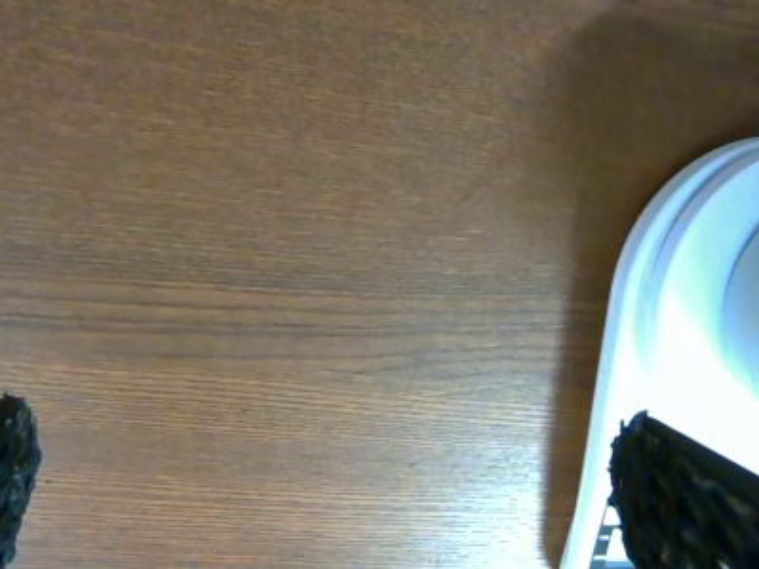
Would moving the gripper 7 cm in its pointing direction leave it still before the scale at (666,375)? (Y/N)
Y
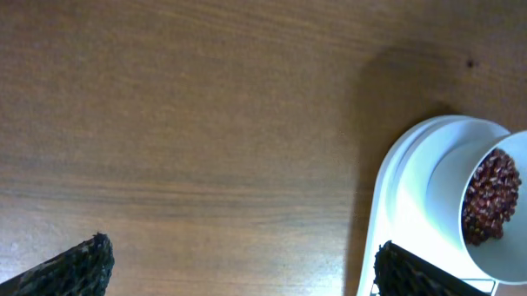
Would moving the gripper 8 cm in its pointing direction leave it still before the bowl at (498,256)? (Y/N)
Y
